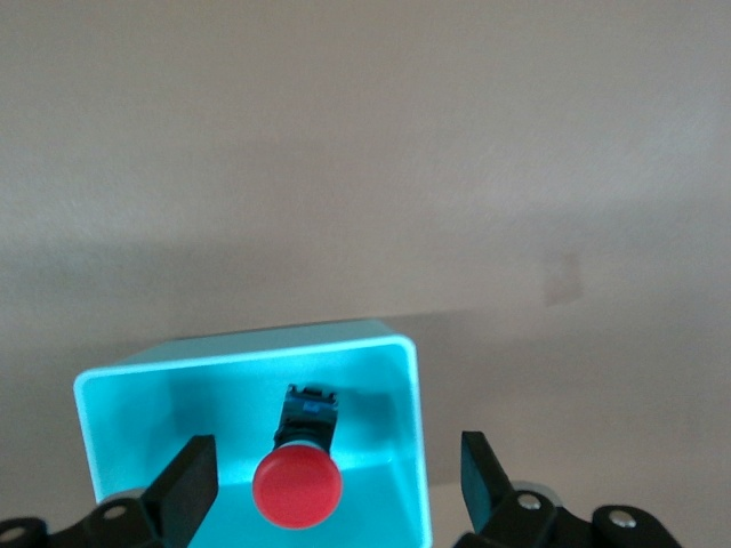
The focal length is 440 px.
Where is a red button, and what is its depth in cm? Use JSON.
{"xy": [298, 480], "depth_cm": 18.3}
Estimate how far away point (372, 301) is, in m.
0.254
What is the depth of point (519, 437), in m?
0.274
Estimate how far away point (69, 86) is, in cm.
22.6
